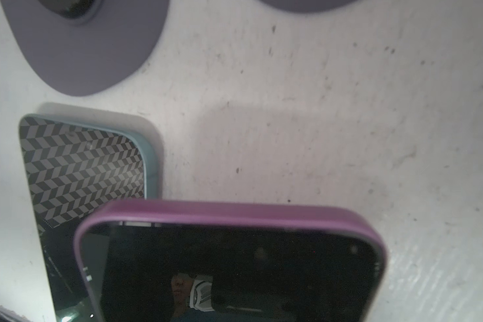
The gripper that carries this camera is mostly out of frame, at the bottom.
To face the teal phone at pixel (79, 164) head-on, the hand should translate 6.5 centimeters to the left and 5.2 centimeters up.
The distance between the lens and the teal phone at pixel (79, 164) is 10.4 centimeters.
